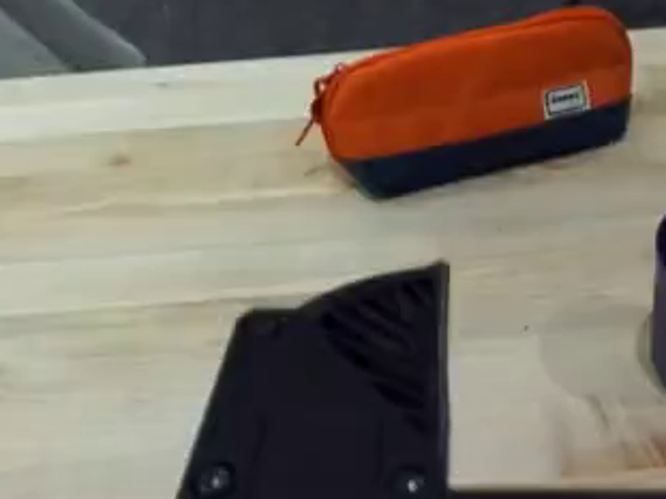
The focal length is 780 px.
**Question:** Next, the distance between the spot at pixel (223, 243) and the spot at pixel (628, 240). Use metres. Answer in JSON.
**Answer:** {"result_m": 0.282}

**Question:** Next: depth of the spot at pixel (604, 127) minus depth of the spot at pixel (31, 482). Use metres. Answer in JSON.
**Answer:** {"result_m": 0.081}

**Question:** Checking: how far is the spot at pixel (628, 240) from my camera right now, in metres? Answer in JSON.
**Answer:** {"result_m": 0.503}

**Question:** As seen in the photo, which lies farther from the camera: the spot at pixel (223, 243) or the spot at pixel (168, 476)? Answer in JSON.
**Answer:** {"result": "spot at pixel (223, 243)"}

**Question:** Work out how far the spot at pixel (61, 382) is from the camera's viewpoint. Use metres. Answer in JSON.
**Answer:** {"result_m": 0.516}

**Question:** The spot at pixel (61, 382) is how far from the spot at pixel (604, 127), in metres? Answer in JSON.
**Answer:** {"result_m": 0.407}

